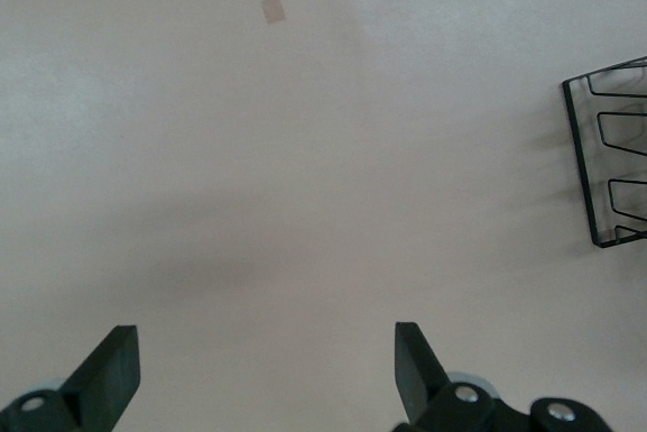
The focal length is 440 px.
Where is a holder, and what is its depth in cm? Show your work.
Location: (612, 157)
Edge pixels: (606, 67), (606, 247)
Span in the image = 247 - 67 = 180 px
Real span ~ 23.1 cm
Distance from the camera = focal length * real span / span in the image = 440 * 23.1 / 180 = 56.5 cm
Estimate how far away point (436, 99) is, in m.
0.545
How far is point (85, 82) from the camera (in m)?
0.551
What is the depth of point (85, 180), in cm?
57.2
